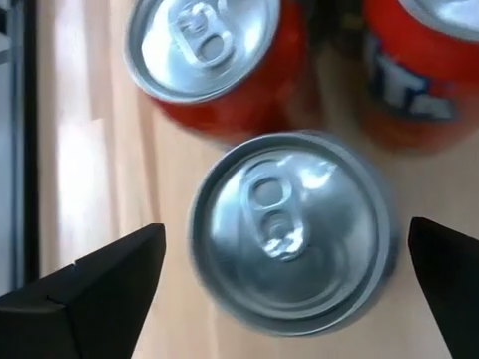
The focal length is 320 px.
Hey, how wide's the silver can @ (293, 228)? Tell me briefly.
Looks like 5.9 cm.
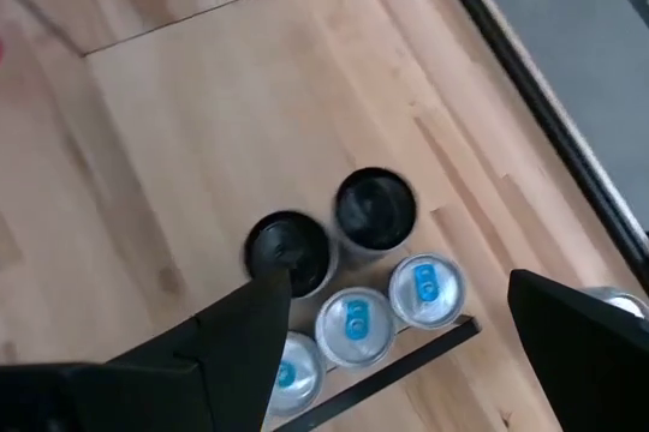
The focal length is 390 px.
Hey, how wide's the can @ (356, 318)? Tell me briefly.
Looks like 5.1 cm.
